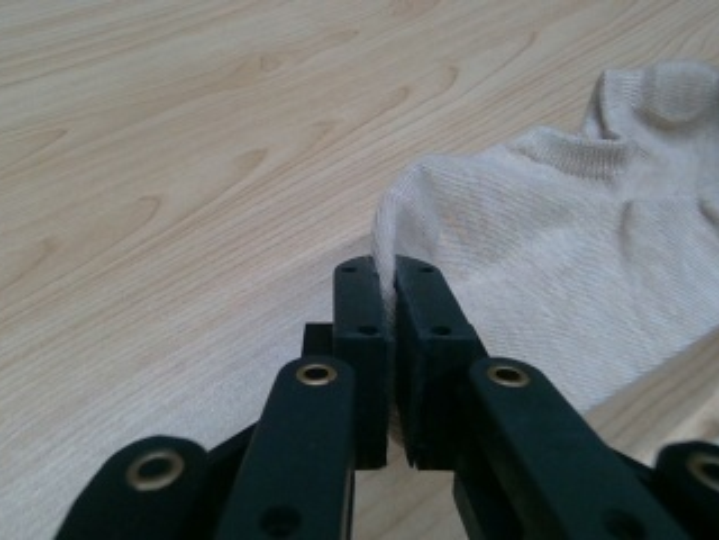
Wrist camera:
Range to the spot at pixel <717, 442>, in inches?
Roughly 6.0 in.
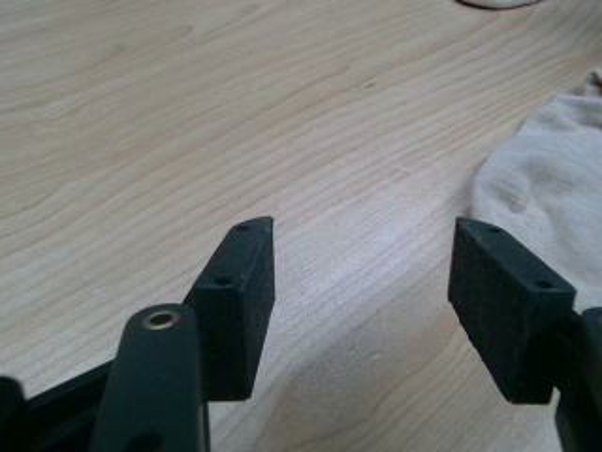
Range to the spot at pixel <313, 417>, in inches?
Roughly 4.6 in.
